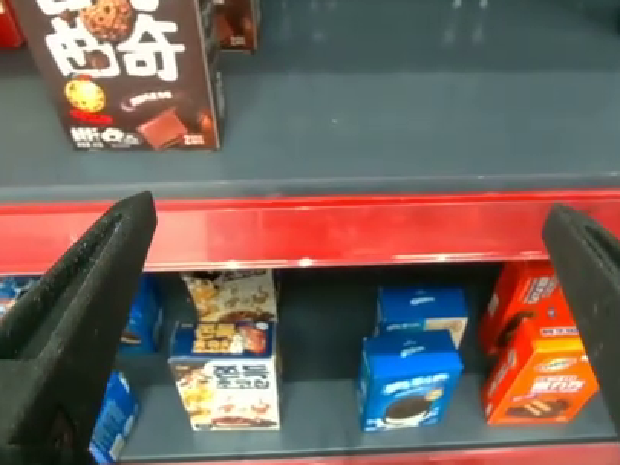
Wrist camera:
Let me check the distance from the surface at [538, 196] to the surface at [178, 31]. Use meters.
Estimated: 0.209 m.
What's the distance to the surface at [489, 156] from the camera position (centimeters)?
I'd say 30.4 cm.
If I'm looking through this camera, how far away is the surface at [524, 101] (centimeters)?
The surface at [524, 101] sits about 35.0 cm away.
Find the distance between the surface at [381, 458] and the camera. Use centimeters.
That's 59.9 cm.
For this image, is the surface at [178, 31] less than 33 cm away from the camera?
yep
